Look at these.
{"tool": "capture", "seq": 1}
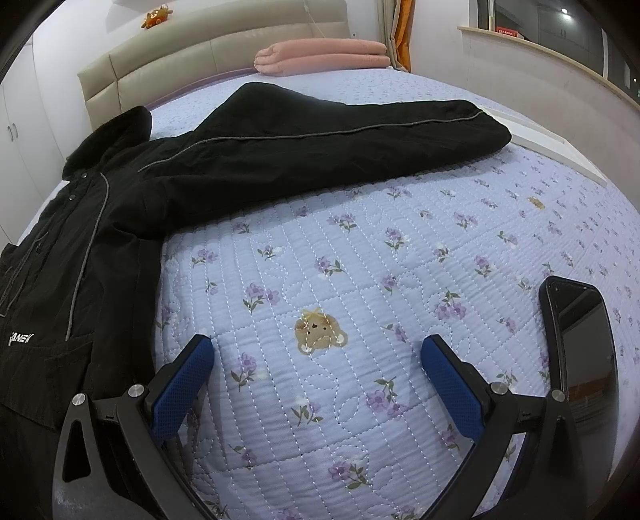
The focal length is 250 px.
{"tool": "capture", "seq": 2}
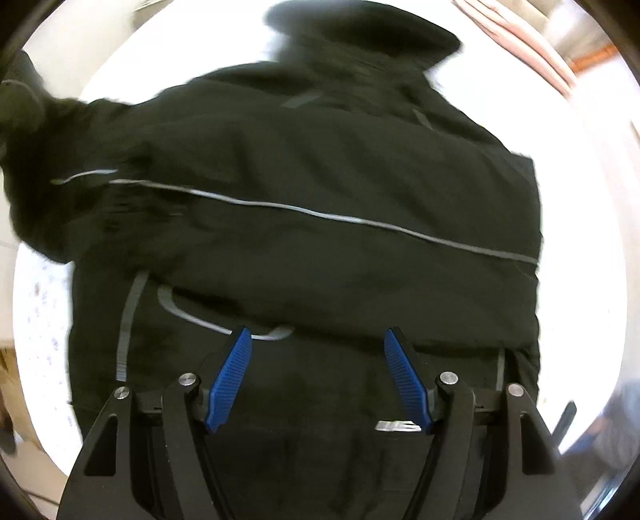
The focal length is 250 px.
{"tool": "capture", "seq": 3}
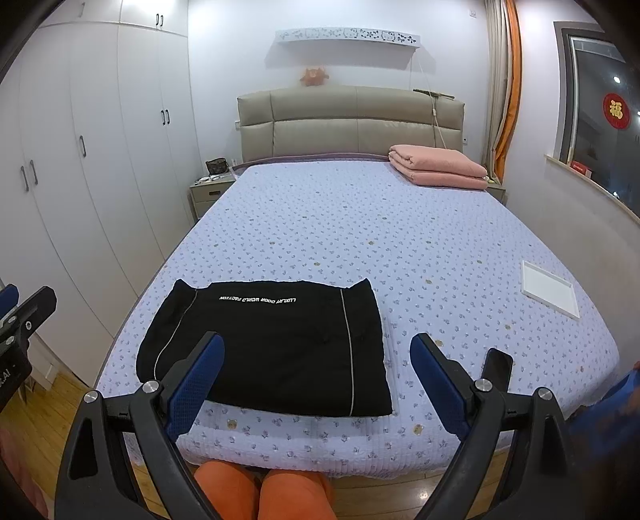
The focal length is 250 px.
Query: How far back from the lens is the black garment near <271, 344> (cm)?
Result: 49.6 cm
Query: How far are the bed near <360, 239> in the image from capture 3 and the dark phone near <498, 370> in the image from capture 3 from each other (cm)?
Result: 62.7 cm
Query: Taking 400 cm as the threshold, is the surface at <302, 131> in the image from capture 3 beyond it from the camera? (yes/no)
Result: No
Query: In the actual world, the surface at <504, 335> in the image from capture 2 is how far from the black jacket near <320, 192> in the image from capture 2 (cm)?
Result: 24.9 cm
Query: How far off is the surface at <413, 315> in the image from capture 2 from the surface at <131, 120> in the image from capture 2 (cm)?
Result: 38.7 cm
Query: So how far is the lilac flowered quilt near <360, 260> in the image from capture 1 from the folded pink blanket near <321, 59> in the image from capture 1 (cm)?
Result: 114.4 cm
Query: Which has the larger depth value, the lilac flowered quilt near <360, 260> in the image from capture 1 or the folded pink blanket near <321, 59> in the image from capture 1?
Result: The folded pink blanket
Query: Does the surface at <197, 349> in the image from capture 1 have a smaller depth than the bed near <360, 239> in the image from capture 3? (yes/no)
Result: Yes
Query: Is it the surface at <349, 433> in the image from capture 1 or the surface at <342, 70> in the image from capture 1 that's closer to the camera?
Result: The surface at <349, 433> in the image from capture 1
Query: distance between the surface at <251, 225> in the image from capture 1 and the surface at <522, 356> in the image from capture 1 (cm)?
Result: 17.0 cm
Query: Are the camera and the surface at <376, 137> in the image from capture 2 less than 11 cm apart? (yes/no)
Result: No
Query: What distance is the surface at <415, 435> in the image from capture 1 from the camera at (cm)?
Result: 7.1 cm
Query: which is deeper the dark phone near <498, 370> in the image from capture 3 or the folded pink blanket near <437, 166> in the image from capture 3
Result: The folded pink blanket
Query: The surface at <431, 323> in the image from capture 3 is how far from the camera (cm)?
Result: 57.5 cm
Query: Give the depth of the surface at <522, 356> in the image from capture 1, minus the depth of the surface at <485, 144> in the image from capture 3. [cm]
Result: -183.5 cm
